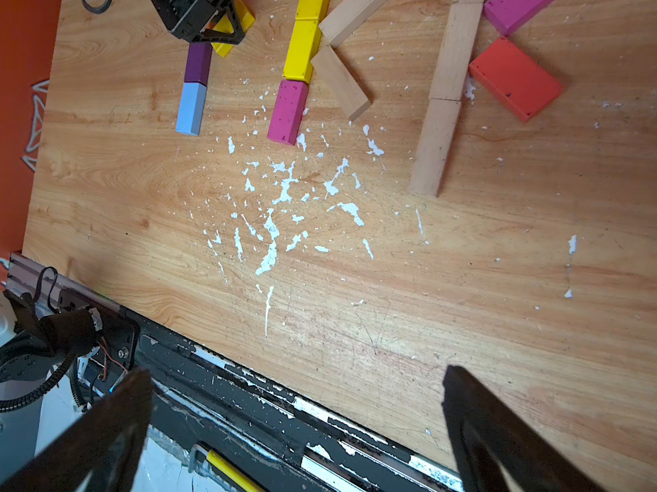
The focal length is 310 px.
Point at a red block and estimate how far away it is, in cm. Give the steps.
Pixel: (503, 67)
Opposite edges: (484, 51), (545, 106)
Span in pixels = √((545 - 484)² + (106 - 51)²) = 82 px
Physical span ≈ 6.1 cm
Distance = focal length × physical span / span in pixels = 310 × 6.1 / 82 = 23.1 cm
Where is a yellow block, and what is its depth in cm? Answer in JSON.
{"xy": [306, 33], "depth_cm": 32.8}
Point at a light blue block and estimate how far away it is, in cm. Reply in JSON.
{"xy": [192, 104], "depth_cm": 39.9}
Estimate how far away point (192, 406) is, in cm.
37.8
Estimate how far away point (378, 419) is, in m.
0.28
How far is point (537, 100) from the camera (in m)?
0.23
